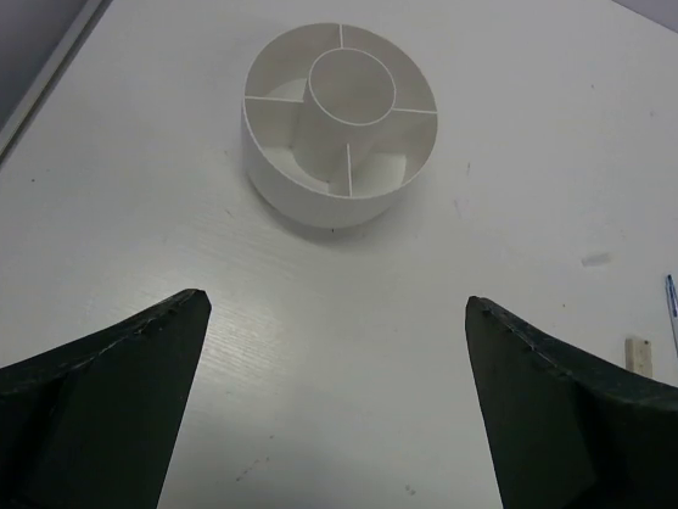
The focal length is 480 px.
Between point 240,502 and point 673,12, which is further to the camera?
point 673,12

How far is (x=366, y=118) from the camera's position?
36.0 centimetres

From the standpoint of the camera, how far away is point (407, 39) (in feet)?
1.634

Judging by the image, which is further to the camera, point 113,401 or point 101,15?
point 101,15

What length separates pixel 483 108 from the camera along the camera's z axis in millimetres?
495

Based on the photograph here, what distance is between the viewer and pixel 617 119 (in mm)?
531

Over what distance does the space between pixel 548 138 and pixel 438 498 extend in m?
0.372

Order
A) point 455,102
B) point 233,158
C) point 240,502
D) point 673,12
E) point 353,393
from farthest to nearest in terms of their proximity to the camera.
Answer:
1. point 673,12
2. point 455,102
3. point 233,158
4. point 353,393
5. point 240,502

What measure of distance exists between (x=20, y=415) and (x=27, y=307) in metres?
0.342

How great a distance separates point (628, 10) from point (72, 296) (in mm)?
698

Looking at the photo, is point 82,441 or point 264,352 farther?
point 264,352

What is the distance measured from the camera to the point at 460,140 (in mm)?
478

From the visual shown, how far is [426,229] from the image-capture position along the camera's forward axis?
443 mm

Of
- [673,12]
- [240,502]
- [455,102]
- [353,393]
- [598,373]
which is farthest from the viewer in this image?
[673,12]

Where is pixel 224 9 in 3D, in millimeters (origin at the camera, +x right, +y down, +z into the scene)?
(-111, -238, 461)

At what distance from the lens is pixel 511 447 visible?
105mm

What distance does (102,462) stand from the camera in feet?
0.303

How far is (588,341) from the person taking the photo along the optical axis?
44.7 centimetres

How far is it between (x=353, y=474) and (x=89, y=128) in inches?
13.99

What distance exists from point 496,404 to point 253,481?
0.963 ft

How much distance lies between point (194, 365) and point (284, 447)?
251mm

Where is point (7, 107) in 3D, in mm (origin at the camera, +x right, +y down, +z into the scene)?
(-292, -129, 425)

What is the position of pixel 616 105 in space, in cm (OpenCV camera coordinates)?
(32.1, -17.2, 53.7)
